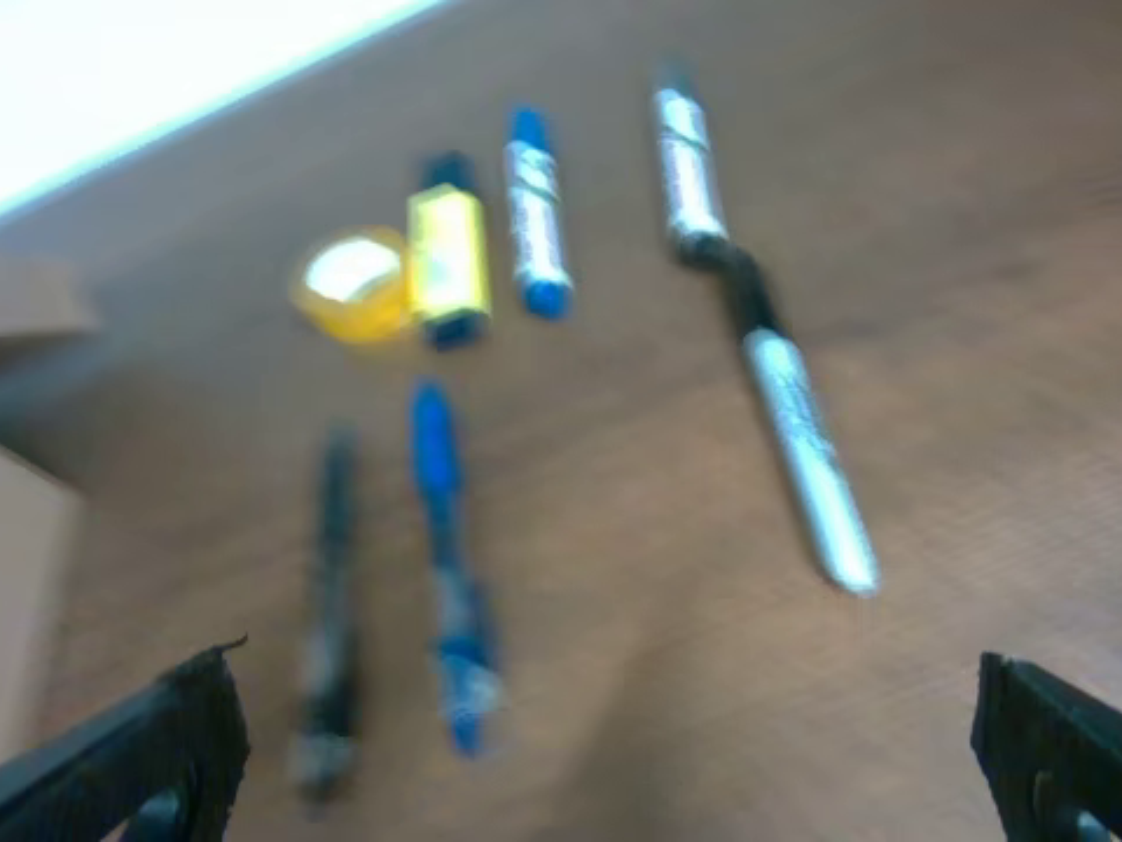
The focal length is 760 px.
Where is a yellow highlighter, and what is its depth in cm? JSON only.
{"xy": [449, 267], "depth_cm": 31.7}
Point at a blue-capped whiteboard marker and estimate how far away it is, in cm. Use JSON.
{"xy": [543, 279], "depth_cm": 29.8}
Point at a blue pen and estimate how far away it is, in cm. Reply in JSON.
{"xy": [466, 646], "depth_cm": 22.2}
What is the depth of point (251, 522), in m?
0.289
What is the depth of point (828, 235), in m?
0.285
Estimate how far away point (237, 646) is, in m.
0.257
